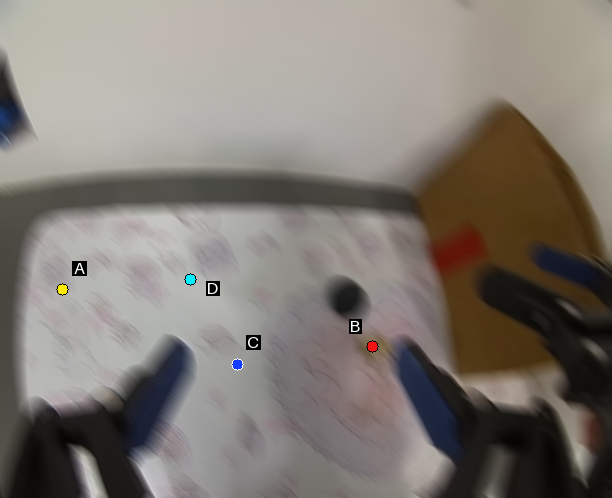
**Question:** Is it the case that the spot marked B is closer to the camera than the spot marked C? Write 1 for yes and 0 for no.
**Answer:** 0

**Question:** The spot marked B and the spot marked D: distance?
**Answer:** around 195mm

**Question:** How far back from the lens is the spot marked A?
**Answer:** around 189mm

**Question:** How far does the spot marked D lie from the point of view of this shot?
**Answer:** around 243mm

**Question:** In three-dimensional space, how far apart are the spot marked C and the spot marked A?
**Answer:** around 193mm

